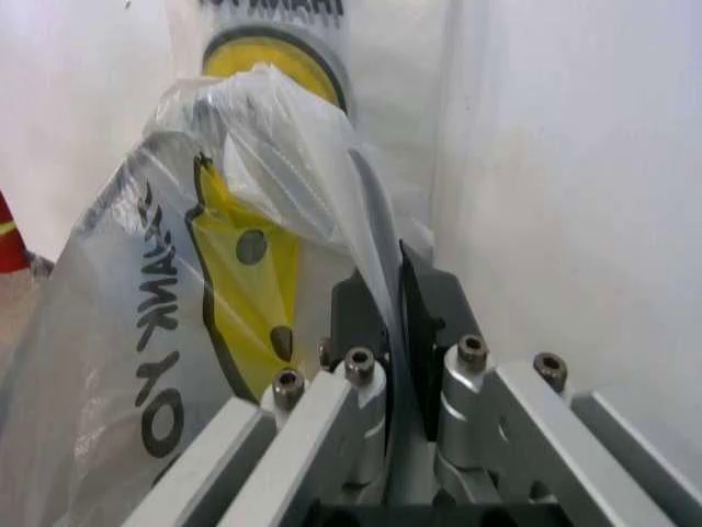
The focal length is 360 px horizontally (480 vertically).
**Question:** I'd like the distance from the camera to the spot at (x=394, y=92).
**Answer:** Approx. 0.306m

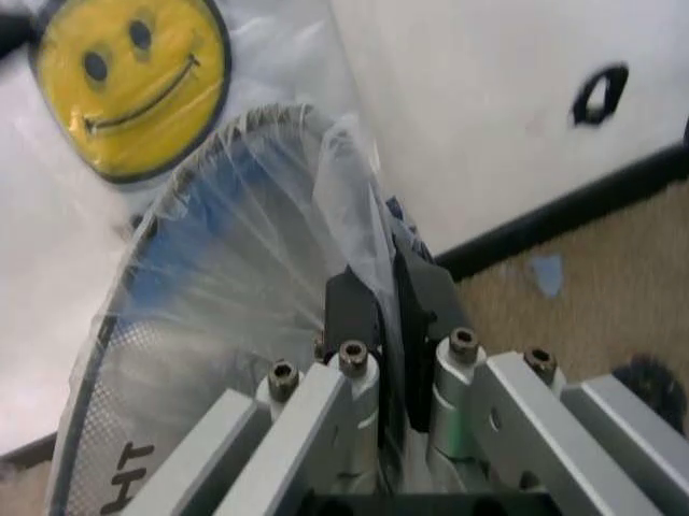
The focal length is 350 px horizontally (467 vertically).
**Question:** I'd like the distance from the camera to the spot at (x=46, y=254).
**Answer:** Approx. 0.431m

